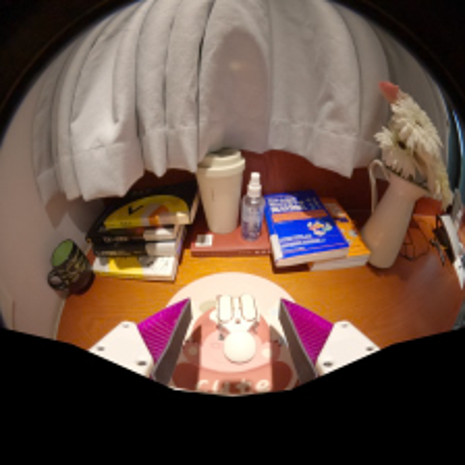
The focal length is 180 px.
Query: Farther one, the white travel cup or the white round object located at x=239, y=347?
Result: the white travel cup
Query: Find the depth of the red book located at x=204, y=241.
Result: 0.367 m
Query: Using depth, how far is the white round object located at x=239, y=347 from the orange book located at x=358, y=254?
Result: 0.288 m
